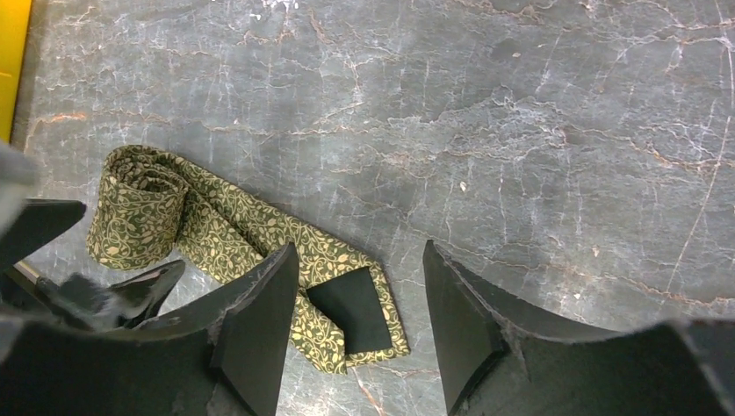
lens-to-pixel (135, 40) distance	315 millimetres
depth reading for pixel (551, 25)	194 millimetres
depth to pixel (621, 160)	183 millimetres
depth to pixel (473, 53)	209 millimetres
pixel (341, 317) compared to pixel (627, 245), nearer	pixel (627, 245)
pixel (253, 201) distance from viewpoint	261 millimetres
